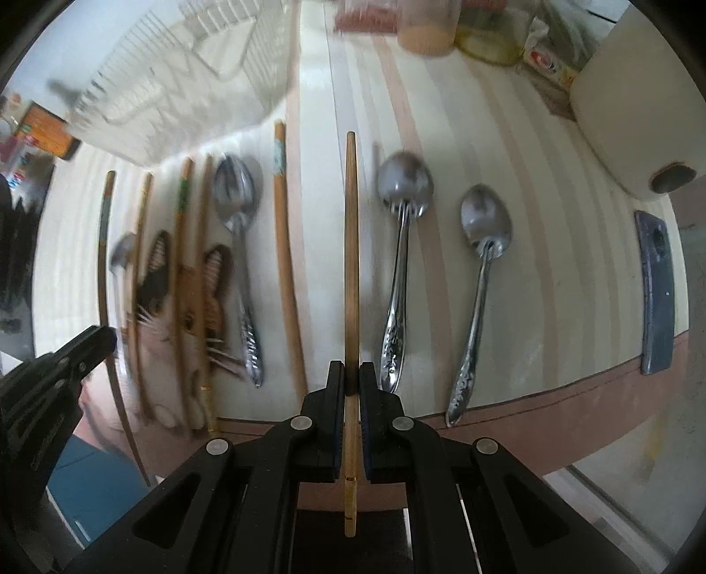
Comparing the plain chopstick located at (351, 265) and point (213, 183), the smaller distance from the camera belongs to the plain chopstick located at (351, 265).
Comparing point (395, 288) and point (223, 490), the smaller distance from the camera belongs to point (223, 490).
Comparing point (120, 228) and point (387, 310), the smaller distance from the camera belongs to point (387, 310).
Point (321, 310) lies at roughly 173 mm from the camera.
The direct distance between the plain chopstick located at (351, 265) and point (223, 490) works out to 103 mm.
